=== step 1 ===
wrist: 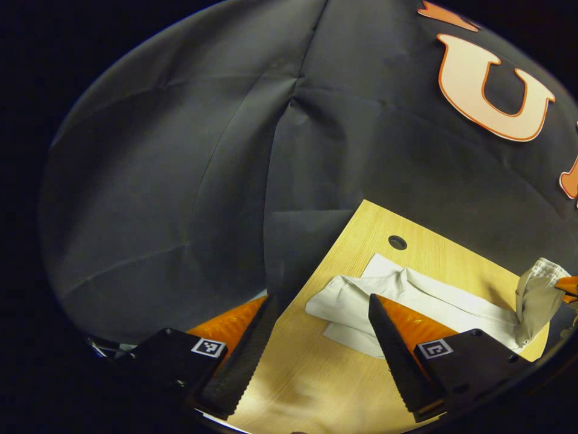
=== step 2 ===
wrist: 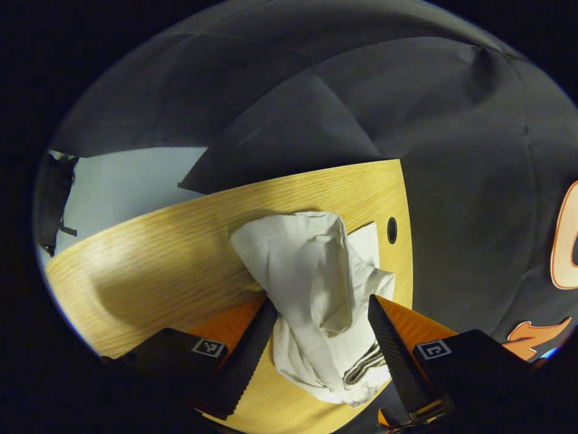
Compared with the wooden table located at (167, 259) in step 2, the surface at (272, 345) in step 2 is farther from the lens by 0.03 m.
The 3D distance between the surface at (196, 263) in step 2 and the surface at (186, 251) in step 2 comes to 0.01 m.
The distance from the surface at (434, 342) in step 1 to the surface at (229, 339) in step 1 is 0.11 m.
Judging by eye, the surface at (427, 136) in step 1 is 0.18 m from the camera.
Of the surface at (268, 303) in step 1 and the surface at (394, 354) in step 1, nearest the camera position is the surface at (394, 354) in step 1.
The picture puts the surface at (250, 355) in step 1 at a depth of 0.08 m.
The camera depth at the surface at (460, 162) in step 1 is 0.17 m.
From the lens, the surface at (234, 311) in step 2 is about 0.11 m away.
